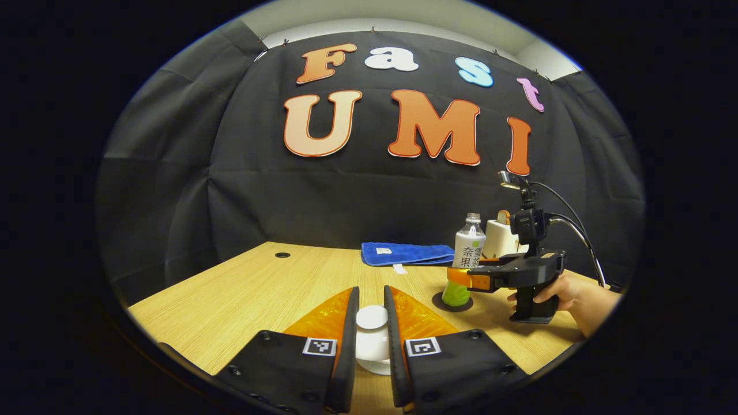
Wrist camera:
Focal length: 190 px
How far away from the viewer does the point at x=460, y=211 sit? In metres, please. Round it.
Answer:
0.67 metres
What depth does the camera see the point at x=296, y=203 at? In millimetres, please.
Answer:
682 millimetres
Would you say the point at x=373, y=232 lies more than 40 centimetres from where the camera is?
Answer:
Yes
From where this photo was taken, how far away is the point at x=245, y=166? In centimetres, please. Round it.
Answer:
61 centimetres
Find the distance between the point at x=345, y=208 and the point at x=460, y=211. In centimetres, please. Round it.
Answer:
45 centimetres
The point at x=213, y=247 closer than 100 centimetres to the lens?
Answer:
Yes
